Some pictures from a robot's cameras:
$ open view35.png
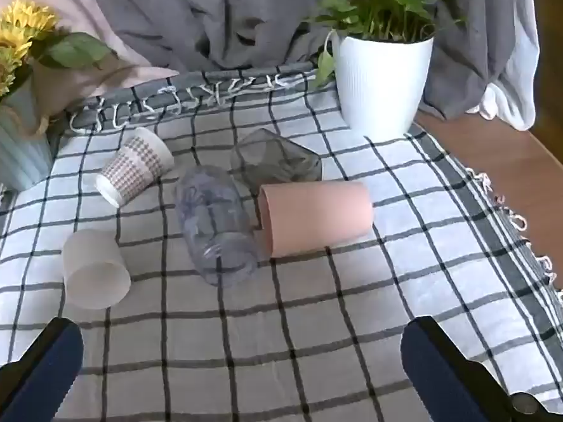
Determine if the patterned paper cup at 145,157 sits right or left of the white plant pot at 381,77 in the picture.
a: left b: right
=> a
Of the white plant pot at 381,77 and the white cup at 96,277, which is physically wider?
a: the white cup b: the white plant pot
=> b
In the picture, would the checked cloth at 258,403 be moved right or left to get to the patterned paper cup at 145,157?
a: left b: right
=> a
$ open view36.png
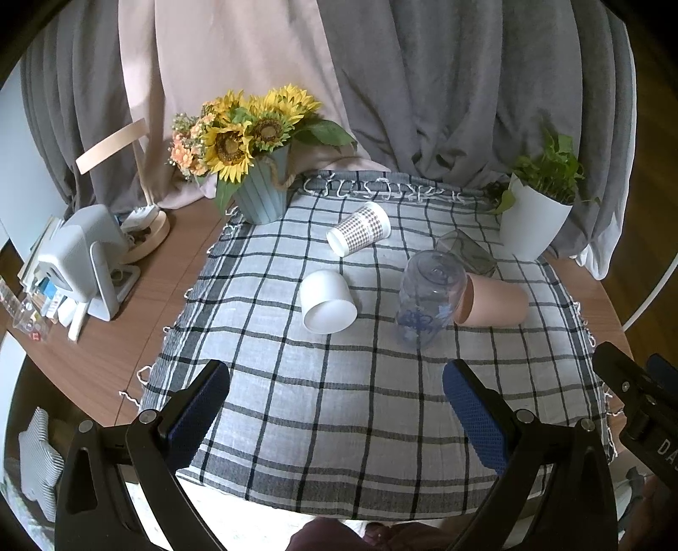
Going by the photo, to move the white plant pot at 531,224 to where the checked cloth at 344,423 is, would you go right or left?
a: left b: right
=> a
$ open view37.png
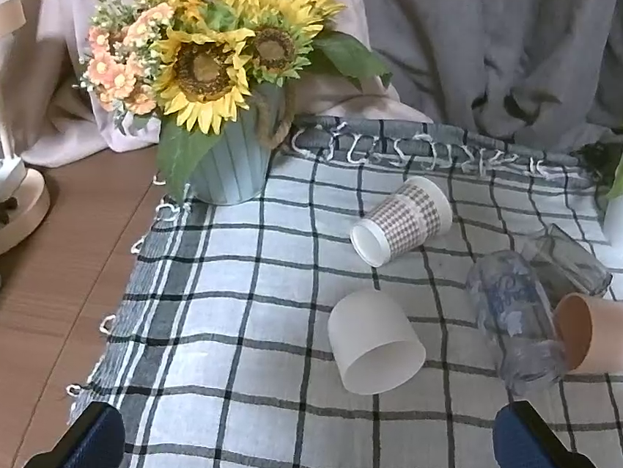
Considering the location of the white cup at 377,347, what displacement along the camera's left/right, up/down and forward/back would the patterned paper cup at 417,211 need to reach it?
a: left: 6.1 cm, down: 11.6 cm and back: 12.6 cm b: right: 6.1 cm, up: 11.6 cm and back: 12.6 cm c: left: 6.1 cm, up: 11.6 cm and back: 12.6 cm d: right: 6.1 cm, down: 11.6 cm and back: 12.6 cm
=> a
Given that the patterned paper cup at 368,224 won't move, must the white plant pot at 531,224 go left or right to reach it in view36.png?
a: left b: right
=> a
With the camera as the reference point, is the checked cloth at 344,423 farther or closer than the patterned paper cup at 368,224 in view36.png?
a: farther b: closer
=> b
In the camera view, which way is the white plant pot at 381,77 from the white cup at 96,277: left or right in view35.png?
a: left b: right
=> b
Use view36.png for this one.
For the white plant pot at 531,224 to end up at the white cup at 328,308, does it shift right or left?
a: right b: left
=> b
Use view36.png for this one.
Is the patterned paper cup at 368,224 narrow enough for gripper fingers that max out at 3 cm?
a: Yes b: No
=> b
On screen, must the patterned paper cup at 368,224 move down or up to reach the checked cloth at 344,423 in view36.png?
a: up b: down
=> b
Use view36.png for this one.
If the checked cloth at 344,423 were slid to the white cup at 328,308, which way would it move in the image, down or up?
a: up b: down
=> a
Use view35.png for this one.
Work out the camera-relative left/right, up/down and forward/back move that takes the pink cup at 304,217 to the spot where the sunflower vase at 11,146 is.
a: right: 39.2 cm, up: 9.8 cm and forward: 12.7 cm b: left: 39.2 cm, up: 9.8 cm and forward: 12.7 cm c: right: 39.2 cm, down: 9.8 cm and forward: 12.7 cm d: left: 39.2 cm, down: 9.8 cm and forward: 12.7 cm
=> b
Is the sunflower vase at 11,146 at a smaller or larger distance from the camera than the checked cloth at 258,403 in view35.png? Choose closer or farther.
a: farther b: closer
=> a
